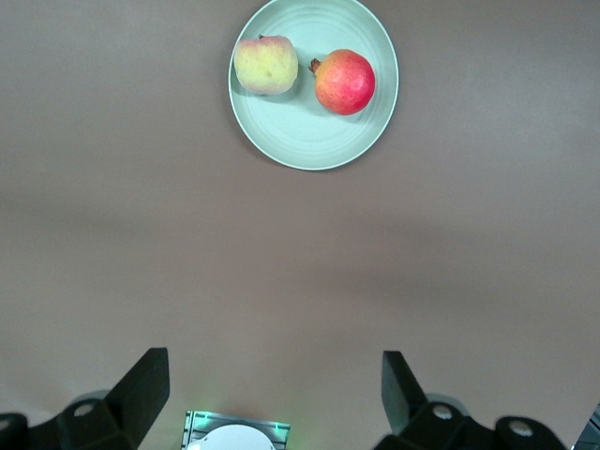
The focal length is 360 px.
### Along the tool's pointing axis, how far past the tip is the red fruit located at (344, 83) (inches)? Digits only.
11.6

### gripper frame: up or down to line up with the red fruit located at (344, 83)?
up

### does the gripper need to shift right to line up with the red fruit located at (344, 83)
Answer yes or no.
Yes.

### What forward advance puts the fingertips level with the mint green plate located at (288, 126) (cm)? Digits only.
37.0

